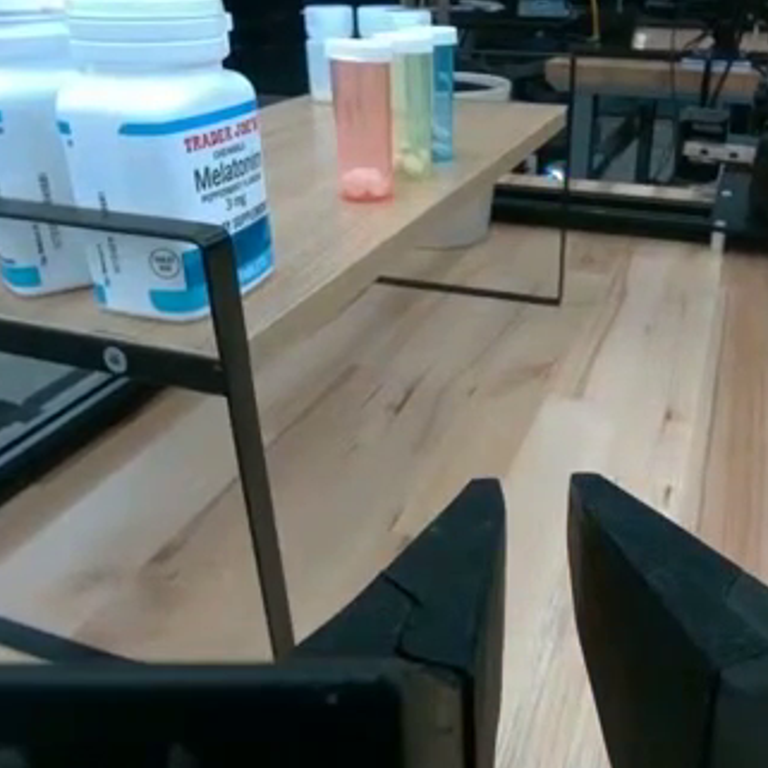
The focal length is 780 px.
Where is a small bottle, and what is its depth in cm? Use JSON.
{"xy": [360, 56], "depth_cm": 30.1}
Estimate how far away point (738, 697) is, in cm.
5.5
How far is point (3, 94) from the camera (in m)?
0.211
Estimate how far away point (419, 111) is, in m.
0.346
